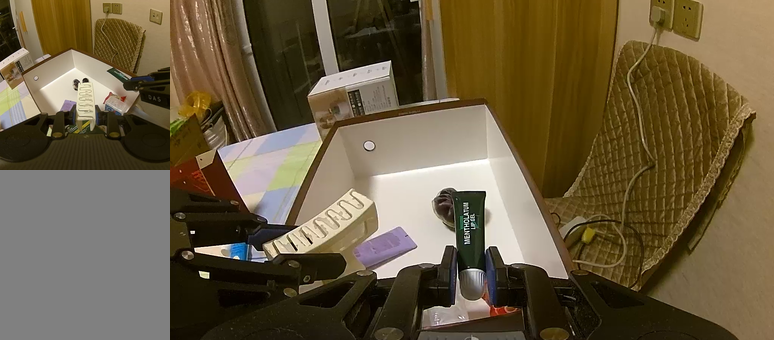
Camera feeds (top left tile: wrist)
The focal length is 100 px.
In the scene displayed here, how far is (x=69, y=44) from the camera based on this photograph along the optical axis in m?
0.76

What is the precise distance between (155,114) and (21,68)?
1.14 meters

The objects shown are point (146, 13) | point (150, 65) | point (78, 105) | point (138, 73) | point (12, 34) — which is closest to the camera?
point (78, 105)

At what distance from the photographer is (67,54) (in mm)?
424

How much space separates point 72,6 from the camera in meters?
0.57

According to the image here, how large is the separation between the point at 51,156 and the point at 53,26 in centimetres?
72.5

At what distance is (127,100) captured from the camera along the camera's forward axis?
32.0 centimetres

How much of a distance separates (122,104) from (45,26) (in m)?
0.65

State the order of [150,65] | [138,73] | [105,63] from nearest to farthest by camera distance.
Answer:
[105,63] → [150,65] → [138,73]

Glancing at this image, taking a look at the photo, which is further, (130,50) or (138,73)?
(138,73)

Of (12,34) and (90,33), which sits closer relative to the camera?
(90,33)

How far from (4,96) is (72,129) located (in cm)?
41.7

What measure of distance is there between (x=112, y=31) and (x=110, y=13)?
170 mm

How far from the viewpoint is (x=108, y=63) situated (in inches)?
12.27

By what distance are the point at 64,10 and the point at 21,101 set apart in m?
0.66

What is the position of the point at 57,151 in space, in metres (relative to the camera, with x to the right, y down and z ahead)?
(-0.016, 0.038, 0.045)

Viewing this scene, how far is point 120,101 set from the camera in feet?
0.76

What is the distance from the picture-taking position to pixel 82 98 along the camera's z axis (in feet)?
0.51

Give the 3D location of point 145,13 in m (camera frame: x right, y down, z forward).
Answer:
(0.391, -0.462, 0.415)

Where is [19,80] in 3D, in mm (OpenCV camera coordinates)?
(-352, -24, 441)

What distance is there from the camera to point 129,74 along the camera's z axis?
266mm

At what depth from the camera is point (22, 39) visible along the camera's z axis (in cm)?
102.7

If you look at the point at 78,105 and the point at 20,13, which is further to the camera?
the point at 20,13
